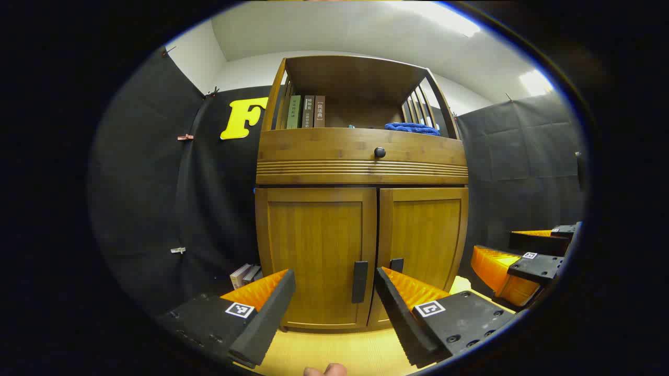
i need the depth for the spot at (445, 219)
A: 37.7 centimetres B: 61.9 centimetres
A

distance camera the spot at (256, 154)
A: 25.7 centimetres B: 79.7 centimetres C: 45.3 centimetres D: 140.4 centimetres
B

How far is the spot at (256, 154) to the spot at (425, 175)?
A: 125.2 centimetres B: 78.6 centimetres
B

What distance is the spot at (195, 142) from the camera at?
A: 45.5 centimetres B: 71.5 centimetres
B

Which would the camera see as farther away: the spot at (224, 292) or the spot at (425, 175)?
A: the spot at (224, 292) B: the spot at (425, 175)
A

